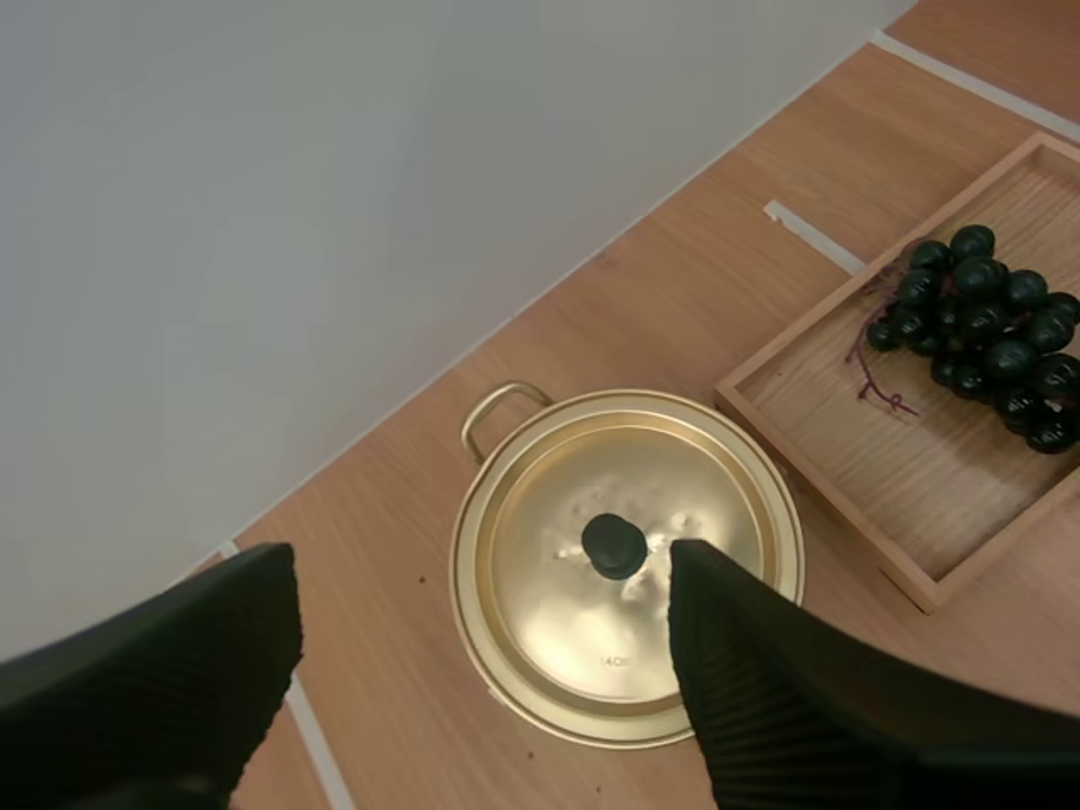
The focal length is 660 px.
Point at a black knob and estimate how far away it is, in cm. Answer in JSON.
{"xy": [616, 547], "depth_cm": 29.0}
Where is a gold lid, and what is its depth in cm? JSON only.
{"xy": [564, 640], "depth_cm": 30.8}
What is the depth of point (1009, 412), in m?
0.32
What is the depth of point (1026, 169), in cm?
40.8
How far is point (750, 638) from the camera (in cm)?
7.9
